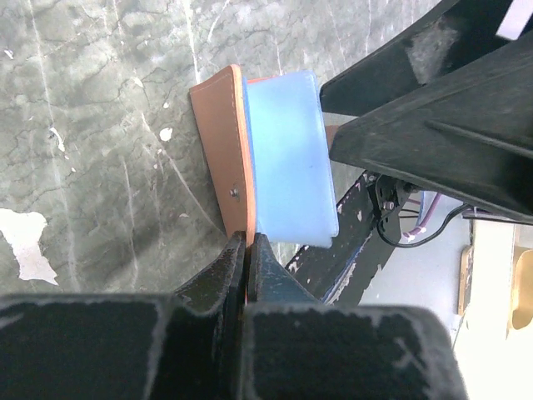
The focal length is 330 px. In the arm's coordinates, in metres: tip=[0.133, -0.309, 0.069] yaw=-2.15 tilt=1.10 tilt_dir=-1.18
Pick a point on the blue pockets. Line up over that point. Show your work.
Blue pockets: pixel (288, 158)
Spot straight below the gripper: (189, 231)
Gap right in the picture ≈ -0.001 m
Gap up in the picture ≈ 0.038 m
Picture right, in the arm's axes = (cos(yaw), sin(yaw)) = (cos(-2.15), sin(-2.15)) = (-0.547, -0.837)
Picture up, in the arm's axes = (-sin(yaw), cos(yaw)) = (0.837, -0.547)
Move = gap right × picture right + gap up × picture up = -0.001 × (-0.547, -0.837) + 0.038 × (0.837, -0.547) = (0.032, -0.020) m
Goal = tip + move = (0.133, -0.309) + (0.032, -0.020) = (0.165, -0.329) m
Distance to move = √(0.032² + (-0.020)²) = 0.038 m
Already lined up (within 0.02 m)? 0.038 ≥ 0.02, so no
